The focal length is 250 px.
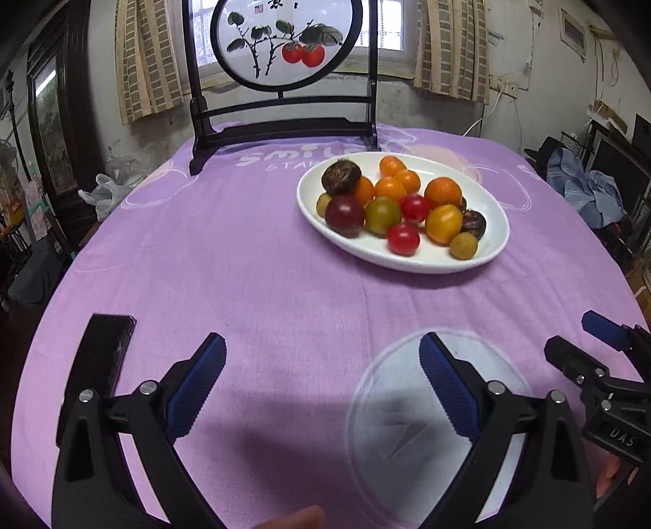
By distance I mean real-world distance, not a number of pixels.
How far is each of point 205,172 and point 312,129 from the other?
0.711 ft

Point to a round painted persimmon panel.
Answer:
[285,45]

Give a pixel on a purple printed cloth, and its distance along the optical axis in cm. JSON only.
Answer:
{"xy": [252, 261], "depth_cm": 23.5}

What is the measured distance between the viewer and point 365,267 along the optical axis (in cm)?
22.7

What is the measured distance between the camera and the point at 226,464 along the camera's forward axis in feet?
0.37

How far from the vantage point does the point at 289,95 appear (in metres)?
0.86

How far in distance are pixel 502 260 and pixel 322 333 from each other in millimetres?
221

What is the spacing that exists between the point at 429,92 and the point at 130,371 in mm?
1246

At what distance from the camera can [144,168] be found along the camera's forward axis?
1.03m

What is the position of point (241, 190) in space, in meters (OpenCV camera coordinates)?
(-0.115, -0.110, 0.330)

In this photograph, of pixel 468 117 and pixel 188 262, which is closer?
pixel 188 262

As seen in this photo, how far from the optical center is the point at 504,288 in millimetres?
205

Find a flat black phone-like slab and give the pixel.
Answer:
(100, 358)

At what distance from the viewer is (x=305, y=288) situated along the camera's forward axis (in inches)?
8.34

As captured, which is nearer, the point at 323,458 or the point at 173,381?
the point at 173,381

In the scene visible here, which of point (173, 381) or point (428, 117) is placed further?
point (428, 117)

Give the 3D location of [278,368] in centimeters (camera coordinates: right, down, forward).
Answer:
(-3.1, 7.0, 16.3)

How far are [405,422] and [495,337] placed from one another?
0.11 metres

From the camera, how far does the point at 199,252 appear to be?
244mm

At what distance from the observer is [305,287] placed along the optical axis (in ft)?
0.70
